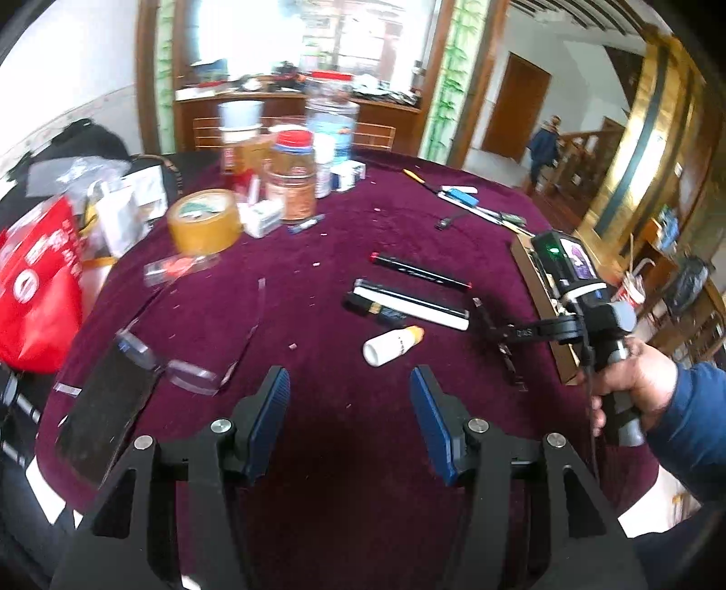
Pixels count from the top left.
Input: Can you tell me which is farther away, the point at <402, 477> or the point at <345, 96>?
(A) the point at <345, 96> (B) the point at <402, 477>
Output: A
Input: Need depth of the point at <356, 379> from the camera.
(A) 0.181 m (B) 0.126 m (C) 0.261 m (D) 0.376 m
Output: C
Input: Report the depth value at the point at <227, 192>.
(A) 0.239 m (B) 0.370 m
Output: B
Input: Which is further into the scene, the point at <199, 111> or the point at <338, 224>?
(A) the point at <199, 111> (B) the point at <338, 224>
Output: A
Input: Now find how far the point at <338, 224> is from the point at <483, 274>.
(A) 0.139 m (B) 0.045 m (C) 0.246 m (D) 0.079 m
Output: C
